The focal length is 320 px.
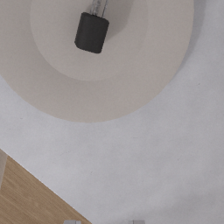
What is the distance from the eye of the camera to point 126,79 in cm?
38.4

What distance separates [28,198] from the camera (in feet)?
4.600

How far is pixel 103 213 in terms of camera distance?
1.495 ft

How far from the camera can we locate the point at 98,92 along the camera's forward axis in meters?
0.382
